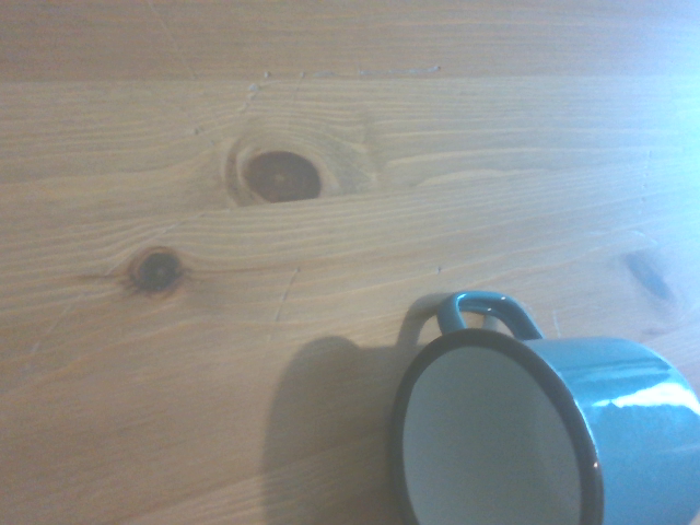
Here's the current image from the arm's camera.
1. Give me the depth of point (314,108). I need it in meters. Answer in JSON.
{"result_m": 0.257}
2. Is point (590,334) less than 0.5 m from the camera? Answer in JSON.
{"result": true}
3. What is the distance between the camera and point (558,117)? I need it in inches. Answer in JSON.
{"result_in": 12.9}
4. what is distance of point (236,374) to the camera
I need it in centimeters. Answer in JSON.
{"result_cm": 22.9}
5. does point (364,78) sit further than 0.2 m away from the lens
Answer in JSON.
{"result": true}
